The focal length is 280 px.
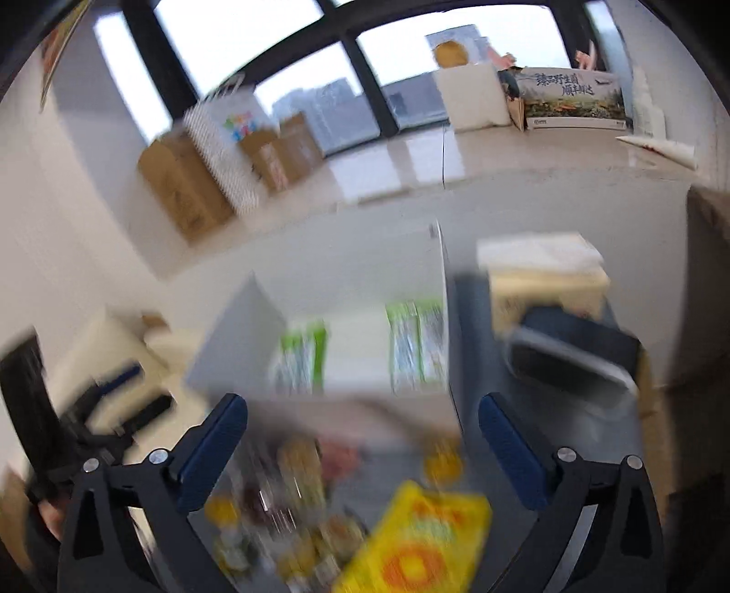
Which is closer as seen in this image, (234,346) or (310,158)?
(234,346)

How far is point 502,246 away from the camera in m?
0.239

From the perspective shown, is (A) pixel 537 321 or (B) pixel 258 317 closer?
(A) pixel 537 321

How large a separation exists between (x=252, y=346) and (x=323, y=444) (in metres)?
0.193

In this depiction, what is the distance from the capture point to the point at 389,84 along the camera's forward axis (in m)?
0.669

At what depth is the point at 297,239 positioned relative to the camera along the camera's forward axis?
50.6 cm

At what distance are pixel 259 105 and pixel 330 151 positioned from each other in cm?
32.8

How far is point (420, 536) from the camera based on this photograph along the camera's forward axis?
164 mm

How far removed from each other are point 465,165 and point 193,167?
2.469 ft

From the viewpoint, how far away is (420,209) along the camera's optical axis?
15.64 inches

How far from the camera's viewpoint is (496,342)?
0.295 metres

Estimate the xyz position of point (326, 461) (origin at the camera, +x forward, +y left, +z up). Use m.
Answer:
(0.245, 0.032, -0.142)

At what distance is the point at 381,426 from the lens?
0.218 metres

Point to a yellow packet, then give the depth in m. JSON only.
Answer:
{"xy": [420, 543], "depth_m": 0.159}

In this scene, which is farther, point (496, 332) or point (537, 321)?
point (496, 332)

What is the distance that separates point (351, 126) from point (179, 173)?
23.37 inches

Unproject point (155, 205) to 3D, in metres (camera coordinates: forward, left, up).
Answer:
(0.733, 0.715, 0.384)

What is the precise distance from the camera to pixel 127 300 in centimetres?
100.3
